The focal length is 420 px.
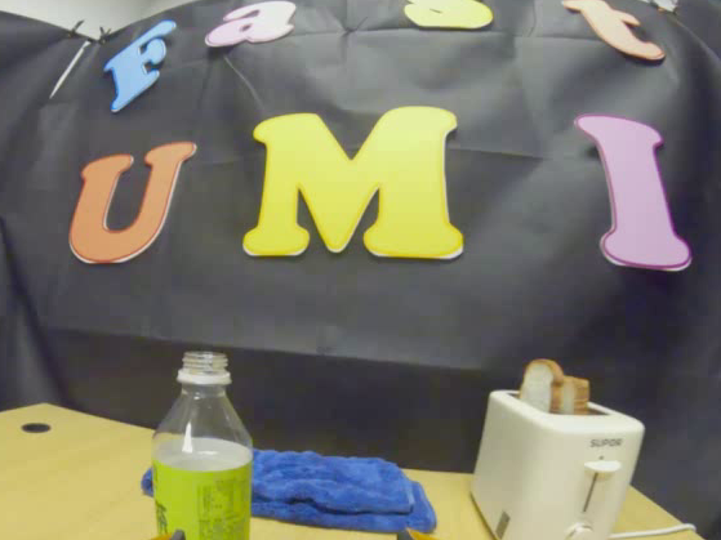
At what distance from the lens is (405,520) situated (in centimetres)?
36.5

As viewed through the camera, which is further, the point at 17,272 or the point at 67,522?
the point at 17,272

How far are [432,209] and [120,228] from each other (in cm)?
63.5

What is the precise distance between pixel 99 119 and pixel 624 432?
52.45 inches

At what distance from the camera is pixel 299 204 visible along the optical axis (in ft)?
2.251

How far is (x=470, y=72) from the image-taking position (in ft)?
2.299

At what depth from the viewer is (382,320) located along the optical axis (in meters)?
0.599

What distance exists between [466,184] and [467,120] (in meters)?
0.150

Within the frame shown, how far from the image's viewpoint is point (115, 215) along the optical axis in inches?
31.62

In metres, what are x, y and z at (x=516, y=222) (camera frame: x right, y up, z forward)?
(0.233, 0.089, 0.593)

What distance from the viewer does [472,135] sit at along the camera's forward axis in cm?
65.1

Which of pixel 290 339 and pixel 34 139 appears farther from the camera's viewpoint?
pixel 34 139

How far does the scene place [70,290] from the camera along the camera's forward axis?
77.9cm

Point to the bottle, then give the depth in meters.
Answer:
(200, 487), 0.186 meters

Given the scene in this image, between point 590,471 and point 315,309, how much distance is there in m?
0.455

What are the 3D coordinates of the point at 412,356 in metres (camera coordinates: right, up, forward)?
(0.075, -0.136, 0.575)

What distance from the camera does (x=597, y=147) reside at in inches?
23.21

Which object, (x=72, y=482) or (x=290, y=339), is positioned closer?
(x=72, y=482)
